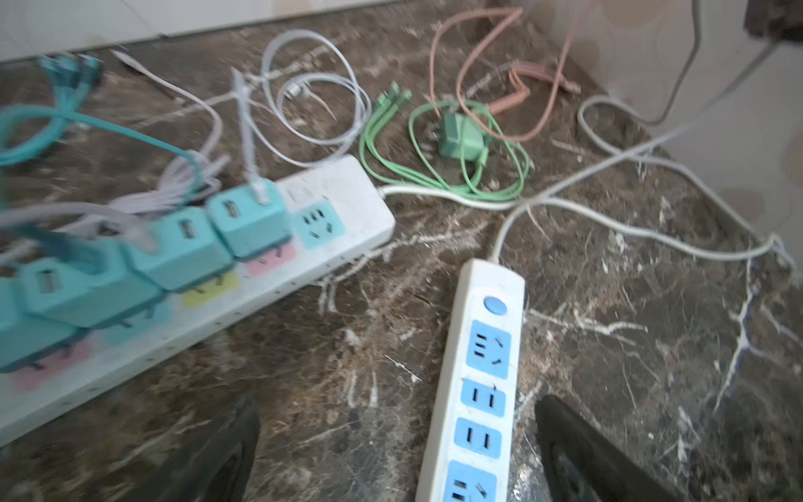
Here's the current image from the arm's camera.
For a robot that picked up the long power strip at (115, 352), which way would it carry it to reach the slim white power strip at (466, 455), left or right in the frame? right
For moving the slim white power strip at (466, 455) to the long power strip at (115, 352), state the direction in the image: up or down. up
